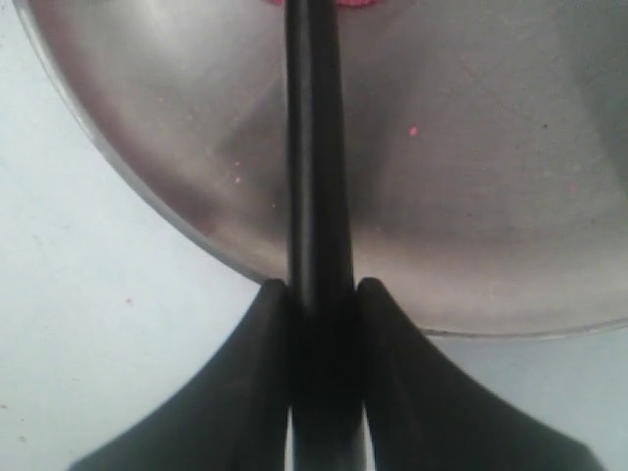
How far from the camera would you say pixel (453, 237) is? The camera is 14.1 centimeters from pixel (453, 237).
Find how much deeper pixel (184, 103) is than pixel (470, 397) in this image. Estimated 7.0 centimeters.
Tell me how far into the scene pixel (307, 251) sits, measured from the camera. Roughly 11.1 centimeters.
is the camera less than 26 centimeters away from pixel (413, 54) yes
